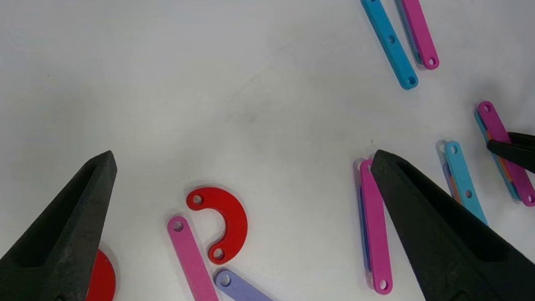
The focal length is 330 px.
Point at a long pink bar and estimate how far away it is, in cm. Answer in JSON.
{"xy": [373, 201], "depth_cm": 32.4}
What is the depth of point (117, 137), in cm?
28.8
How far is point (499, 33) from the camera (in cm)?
41.1
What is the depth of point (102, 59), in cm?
29.6
